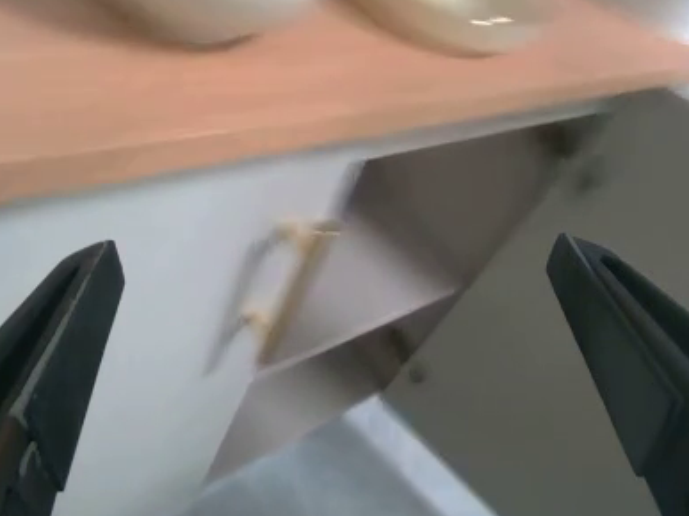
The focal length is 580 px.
| pixel (x=308, y=452) range from camera | 100.2 cm |
| depth to pixel (x=563, y=497) | 79.2 cm |
| depth at pixel (x=572, y=399) | 73.9 cm |
| pixel (x=381, y=29) distance to camera | 33.8 cm |
| pixel (x=415, y=443) depth from viewpoint | 111.7 cm |
